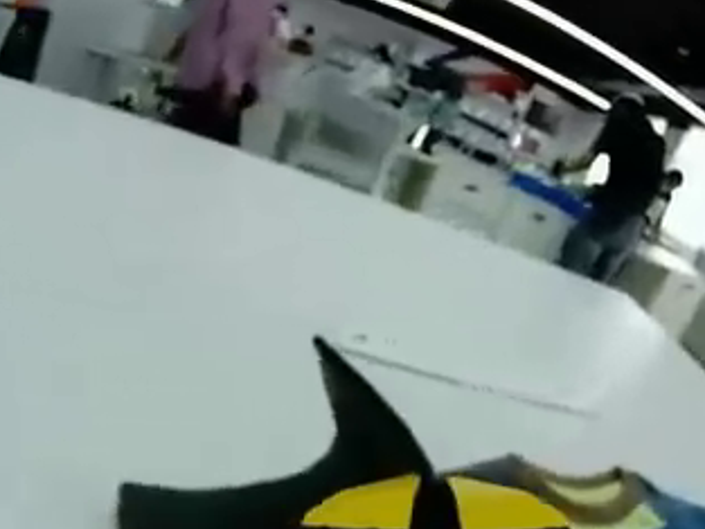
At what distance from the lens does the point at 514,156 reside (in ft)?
17.594

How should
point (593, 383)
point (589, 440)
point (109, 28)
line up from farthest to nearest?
point (109, 28) → point (593, 383) → point (589, 440)

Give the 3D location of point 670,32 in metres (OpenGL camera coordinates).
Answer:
(2.921, 2.289, -3.429)

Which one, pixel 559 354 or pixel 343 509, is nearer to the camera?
pixel 343 509

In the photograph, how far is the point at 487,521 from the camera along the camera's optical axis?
8.2 centimetres

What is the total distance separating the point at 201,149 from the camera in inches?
33.83

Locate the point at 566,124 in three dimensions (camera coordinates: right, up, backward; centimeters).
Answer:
(264.5, 179.9, -542.2)

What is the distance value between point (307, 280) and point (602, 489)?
14.22 inches

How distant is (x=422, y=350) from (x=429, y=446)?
142mm

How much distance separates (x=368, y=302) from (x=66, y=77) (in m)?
2.487

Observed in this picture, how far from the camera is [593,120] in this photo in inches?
198.62

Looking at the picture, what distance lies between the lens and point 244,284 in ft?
1.519

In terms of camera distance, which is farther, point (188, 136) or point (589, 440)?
point (188, 136)

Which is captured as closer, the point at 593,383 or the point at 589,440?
the point at 589,440

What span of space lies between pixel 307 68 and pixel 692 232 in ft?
14.807

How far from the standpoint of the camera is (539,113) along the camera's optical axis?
5245 millimetres

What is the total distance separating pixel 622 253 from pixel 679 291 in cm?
70.9

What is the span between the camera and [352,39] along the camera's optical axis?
5995 mm

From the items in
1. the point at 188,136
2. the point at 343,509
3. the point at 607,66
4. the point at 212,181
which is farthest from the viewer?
the point at 607,66

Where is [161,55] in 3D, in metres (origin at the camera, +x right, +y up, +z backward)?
(-1.019, 1.058, -2.155)

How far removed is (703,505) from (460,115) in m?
5.719

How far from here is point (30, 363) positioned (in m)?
0.257

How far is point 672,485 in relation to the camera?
0.355 metres
